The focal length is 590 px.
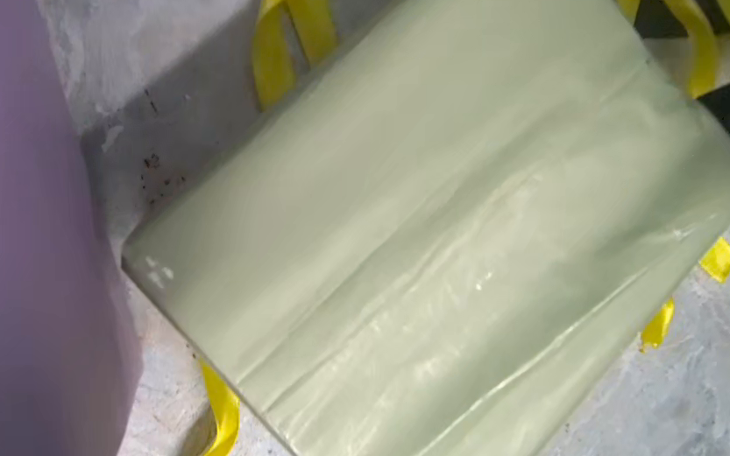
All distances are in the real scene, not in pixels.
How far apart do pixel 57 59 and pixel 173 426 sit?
5.42 inches

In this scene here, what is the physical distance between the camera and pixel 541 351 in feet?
0.598

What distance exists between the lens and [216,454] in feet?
0.752

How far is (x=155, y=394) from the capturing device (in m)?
0.227

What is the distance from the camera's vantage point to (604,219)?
0.596ft

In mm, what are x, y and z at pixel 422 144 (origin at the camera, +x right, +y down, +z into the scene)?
(15, -22, 164)

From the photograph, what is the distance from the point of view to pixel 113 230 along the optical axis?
8.59 inches

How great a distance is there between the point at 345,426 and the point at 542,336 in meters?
0.063

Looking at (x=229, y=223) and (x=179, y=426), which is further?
(x=179, y=426)

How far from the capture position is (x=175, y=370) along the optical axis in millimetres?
228

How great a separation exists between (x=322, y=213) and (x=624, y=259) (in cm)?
9.4

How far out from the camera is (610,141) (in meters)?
0.180

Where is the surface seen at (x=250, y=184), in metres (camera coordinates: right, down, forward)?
(-0.031, -0.011, 0.155)

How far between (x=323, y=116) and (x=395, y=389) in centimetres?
7.4

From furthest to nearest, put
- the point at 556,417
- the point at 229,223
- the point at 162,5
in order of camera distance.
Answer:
the point at 162,5 → the point at 556,417 → the point at 229,223

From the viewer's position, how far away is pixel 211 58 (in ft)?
0.735

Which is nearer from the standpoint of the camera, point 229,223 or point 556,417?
point 229,223

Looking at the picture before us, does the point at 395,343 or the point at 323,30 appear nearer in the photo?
the point at 395,343

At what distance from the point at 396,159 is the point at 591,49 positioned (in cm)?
6.9

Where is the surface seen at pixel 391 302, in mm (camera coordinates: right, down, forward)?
(7, 19, 167)

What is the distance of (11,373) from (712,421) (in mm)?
303

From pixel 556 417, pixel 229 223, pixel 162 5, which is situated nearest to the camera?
pixel 229 223

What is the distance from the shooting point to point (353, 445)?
17.1 cm
